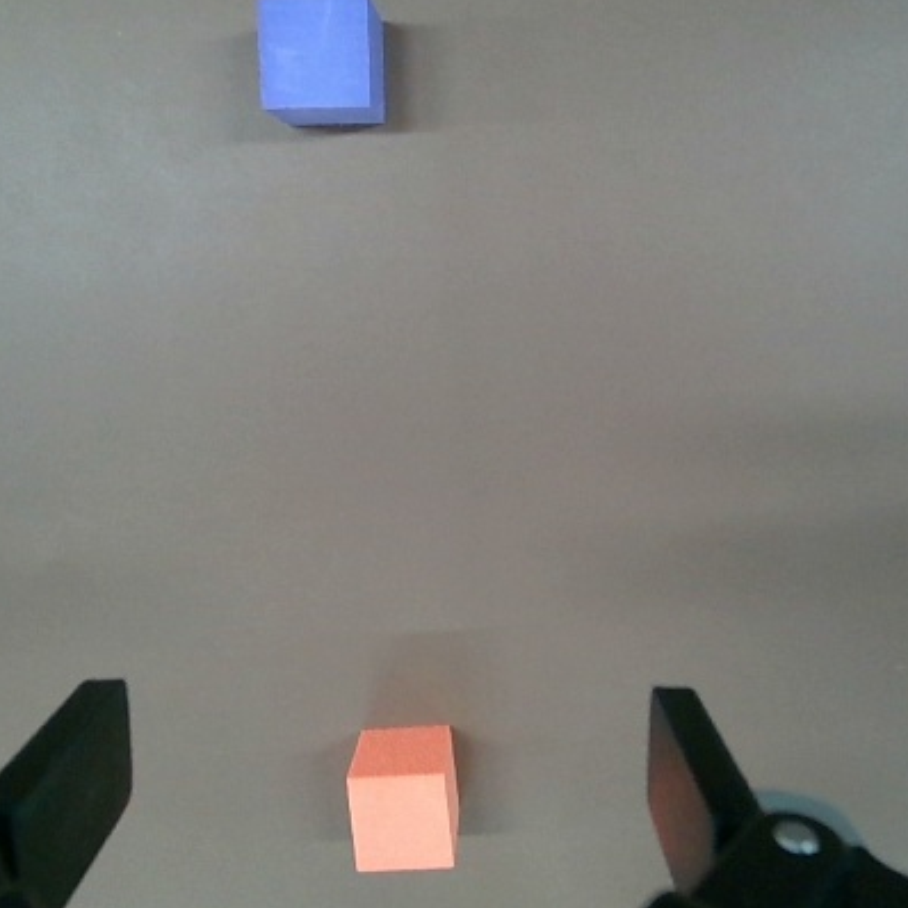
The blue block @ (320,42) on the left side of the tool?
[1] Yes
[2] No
[1]
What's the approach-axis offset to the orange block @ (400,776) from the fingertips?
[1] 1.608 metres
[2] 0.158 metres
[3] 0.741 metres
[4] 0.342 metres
[4]
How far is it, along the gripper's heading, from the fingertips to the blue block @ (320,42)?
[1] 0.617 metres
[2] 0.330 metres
[2]
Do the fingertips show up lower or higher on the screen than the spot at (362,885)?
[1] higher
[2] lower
[1]
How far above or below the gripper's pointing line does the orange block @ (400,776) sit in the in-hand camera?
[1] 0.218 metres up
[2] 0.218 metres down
[2]
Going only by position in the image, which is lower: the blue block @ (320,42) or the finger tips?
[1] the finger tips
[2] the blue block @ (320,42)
[1]
